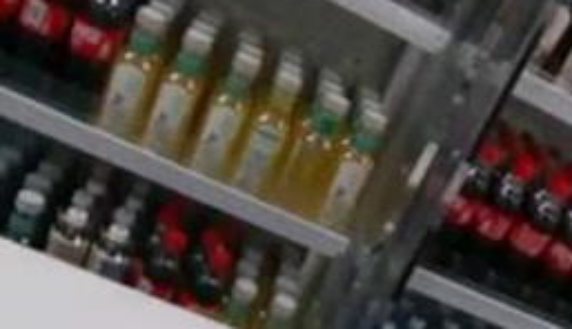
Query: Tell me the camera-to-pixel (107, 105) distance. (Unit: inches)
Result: About 44.8 in
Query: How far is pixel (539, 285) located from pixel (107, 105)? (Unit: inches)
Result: About 30.7 in
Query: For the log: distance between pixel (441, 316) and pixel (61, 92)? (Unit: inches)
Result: About 31.6 in
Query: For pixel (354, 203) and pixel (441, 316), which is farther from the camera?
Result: Pixel (441, 316)
